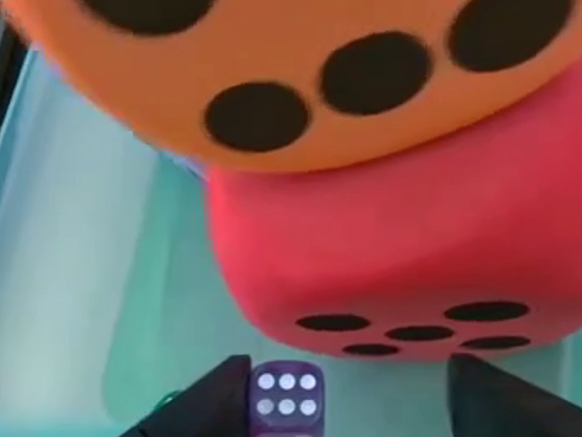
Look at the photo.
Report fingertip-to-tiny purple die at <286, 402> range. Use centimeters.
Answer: 1.7 cm
